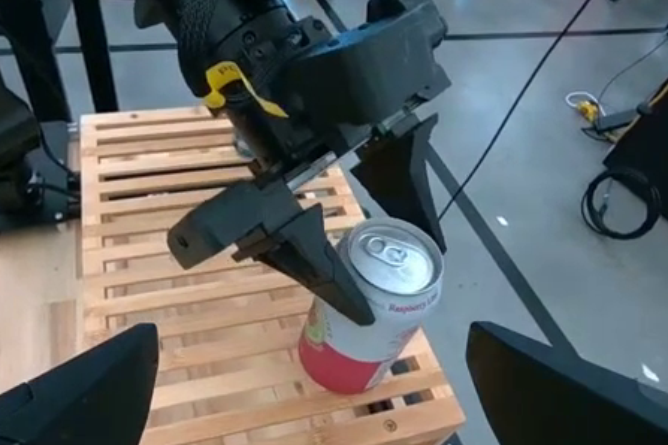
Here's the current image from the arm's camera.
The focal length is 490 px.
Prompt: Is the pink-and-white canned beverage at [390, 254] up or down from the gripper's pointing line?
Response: down

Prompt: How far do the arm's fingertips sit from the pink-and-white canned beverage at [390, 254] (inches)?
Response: 6.8

